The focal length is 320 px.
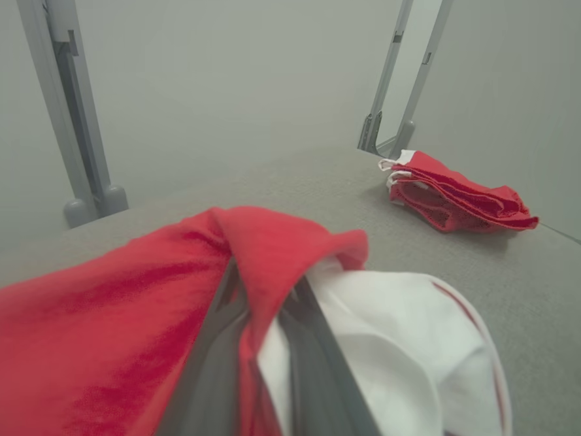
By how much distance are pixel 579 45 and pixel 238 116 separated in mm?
818

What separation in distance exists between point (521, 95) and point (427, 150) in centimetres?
29.6

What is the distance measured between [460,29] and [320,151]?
721 millimetres

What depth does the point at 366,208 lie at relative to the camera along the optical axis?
1.311 feet

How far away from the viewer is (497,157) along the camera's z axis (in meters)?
1.02

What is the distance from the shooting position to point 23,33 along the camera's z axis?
1.346ft

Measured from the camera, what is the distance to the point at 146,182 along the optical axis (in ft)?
2.19

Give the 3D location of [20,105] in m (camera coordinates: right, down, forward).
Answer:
(-0.389, -0.164, 0.439)

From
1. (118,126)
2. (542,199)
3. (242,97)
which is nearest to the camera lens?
(118,126)

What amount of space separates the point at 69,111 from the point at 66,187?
131 mm

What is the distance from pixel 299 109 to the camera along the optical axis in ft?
3.04

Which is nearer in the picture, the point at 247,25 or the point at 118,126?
the point at 118,126

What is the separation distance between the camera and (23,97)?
438 millimetres

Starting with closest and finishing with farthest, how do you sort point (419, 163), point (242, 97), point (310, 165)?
point (419, 163) < point (310, 165) < point (242, 97)

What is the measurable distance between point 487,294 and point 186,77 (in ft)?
2.00

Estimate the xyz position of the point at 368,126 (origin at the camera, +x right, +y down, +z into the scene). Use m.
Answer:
(0.293, -0.344, 1.262)

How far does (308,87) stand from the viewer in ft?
3.00

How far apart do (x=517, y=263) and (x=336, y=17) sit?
779 millimetres

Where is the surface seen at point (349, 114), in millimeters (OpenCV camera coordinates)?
(200, -353, 1143)

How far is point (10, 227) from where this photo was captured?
1.600 ft

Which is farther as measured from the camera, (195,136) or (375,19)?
(375,19)

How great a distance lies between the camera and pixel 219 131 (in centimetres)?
75.2

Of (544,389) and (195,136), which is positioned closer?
(544,389)
